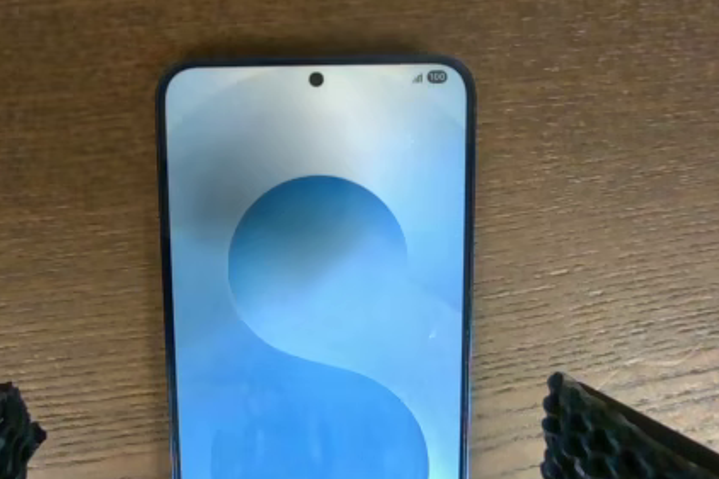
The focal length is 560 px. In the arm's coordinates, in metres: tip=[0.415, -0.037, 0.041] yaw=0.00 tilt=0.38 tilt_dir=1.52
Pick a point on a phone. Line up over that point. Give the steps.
Phone: pixel (316, 149)
Where the gripper would land: (285, 341)
Error right in the picture ≈ 0.007 m
Error up in the picture ≈ 0.048 m
Picture right, in the arm's axes = (cos(yaw), sin(yaw)) = (cos(0.00), sin(0.00)) = (1.000, 0.000)
Picture up, in the arm's axes = (-sin(yaw), cos(yaw)) = (0.000, 1.000)
Move = error right × picture right + error up × picture up = 0.007 × (1.000, 0.000) + 0.048 × (0.000, 1.000) = (0.007, 0.048) m
Goal = tip + move = (0.415, -0.037) + (0.007, 0.048) = (0.422, 0.011) m
Length of the move = √(0.007² + 0.048²) = 0.049 m
Lined up before the move (within 0.02 m)? 0.049 ≥ 0.02, so no
